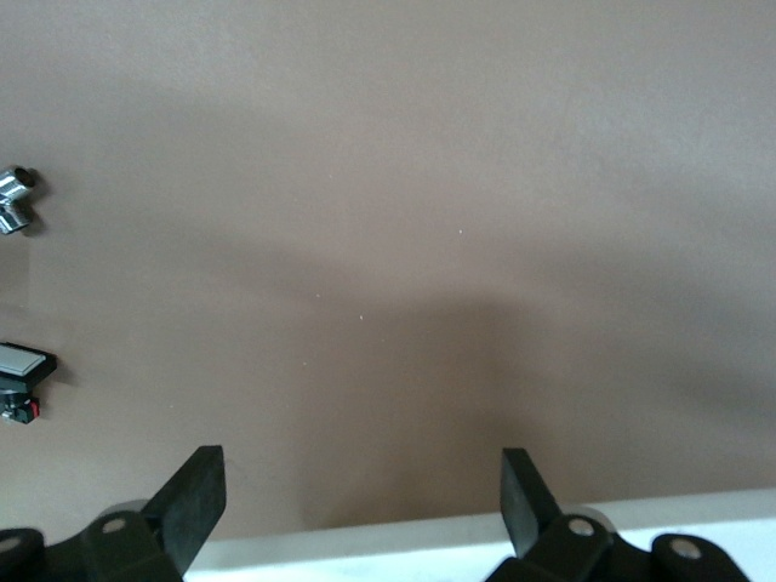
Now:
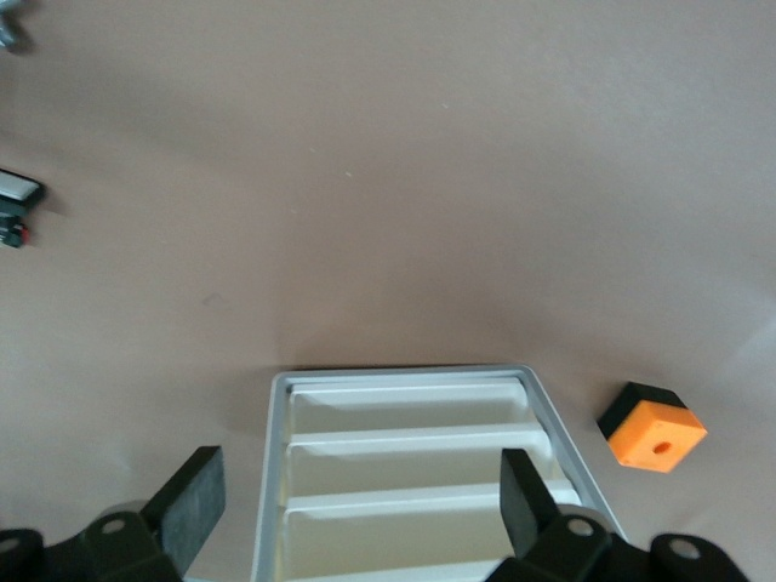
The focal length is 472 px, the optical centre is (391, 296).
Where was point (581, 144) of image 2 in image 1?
[636, 255]
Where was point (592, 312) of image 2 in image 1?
[697, 459]
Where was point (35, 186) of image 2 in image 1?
[42, 359]
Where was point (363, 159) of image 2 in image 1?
[375, 300]
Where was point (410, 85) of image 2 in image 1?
[417, 215]
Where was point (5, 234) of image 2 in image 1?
[12, 410]
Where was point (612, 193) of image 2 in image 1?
[691, 307]
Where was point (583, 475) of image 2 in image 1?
out of view
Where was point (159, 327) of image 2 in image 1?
hidden
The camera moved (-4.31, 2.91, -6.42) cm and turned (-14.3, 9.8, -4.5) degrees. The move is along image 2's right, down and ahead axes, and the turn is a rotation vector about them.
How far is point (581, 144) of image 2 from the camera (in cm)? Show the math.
In image 1: (636, 255)
Lens distortion: small
With the camera's turn undone = (636, 255) rotated by (14.3, -9.8, 4.5) degrees = (557, 155)
Parallax in x = 557 - 581 = -24 px
Pixels from centre = 557 - 391 = 166 px
Depth = (focal length * move right - pixels from centre * move ahead) / parallax = (472 * (-4.31) - 166 * (-6.42)) / (-24) = (-2034.32 - (-1065.72)) / (-24) = -968.6 / (-24) = 40.4 cm
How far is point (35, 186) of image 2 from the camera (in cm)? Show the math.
In image 1: (42, 359)
Lens distortion: small
With the camera's turn undone = (42, 359) rotated by (14.3, -9.8, 4.5) degrees = (-105, 205)
Parallax in x = -105 - 35 = -140 px
Pixels from centre = -105 - 391 = -496 px
Depth = (focal length * move right - pixels from centre * move ahead) / parallax = (472 * (-4.31) - (-496) * (-6.42)) / (-140) = (-2034.32 - 3184.32) / (-140) = -5218.64 / (-140) = 37.3 cm
